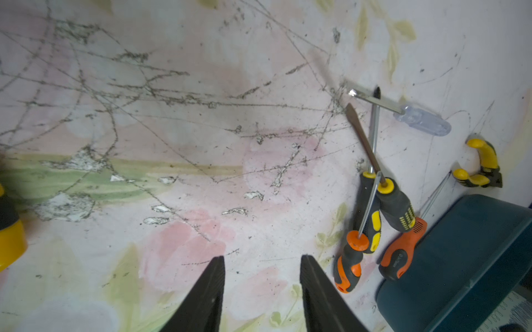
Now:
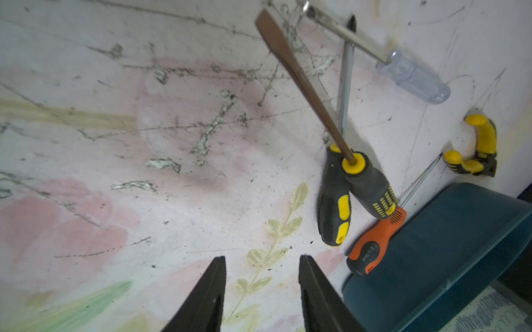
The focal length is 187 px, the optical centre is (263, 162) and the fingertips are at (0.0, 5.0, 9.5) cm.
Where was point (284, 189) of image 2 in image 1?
[329, 208]
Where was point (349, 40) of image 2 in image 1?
[375, 103]
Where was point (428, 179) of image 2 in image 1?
[442, 193]
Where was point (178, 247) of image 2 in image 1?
[255, 256]
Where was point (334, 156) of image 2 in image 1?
[367, 180]
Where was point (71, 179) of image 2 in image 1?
[201, 209]
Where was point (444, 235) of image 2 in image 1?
[462, 241]
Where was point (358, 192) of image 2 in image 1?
[388, 208]
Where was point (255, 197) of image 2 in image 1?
[309, 216]
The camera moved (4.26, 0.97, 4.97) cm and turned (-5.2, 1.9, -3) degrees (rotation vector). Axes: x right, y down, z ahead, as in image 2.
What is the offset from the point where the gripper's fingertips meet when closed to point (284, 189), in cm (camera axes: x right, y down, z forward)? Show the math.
Same point in image 1: (329, 208)
Lens distortion: small
Without the rotation = (329, 208) rotated by (5.2, -1.9, 3) degrees = (319, 193)
Shift in x = 319 − 284 = 35 px
Pixels from centre = 319 − 263 = 56 px
Depth = (focal length × move right − pixels from centre × move ahead) / shift = (187 × 4.26 − 56 × 4.97) / 35 = (796.62 − 278.32) / 35 = 518.3 / 35 = 14.8 cm
Right of the camera = (x − centre x) × depth / focal length = (284 − 263) × 14.8 / 187 = 1.7 cm
Down from the camera = (y − centre y) × depth / focal length = (189 − 162) × 14.8 / 187 = 2.1 cm
Offset = (right, down, depth) − fingertips = (1.7, 2.1, 14.8) − (0.0, 5.0, 9.5) = (1.7, -2.9, 5.3) cm
Is that point where the fingertips would close? no
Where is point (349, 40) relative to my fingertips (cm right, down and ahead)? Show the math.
Same point in image 1: (375, 103)
Lens distortion: small
Without the rotation = (375, 103) rotated by (5.2, -1.9, 3) degrees = (374, 91)
Shift in y = 91 − 40 = 51 px
Pixels from centre = 91 − 162 = -71 px
Depth = (focal length × move down − pixels from centre × move ahead) / shift = (187 × 0.97 − (-71) × 4.97) / 51 = (181.39 − (-352.87)) / 51 = 534.26 / 51 = 10.5 cm
Right of the camera ≈ 4.9 cm
Down from the camera ≈ -6.5 cm
Offset = (right, down, depth) − fingertips = (4.9, -6.5, 10.5) − (0.0, 5.0, 9.5) = (4.9, -11.5, 1.0) cm
Is that point where the fingertips would close? no
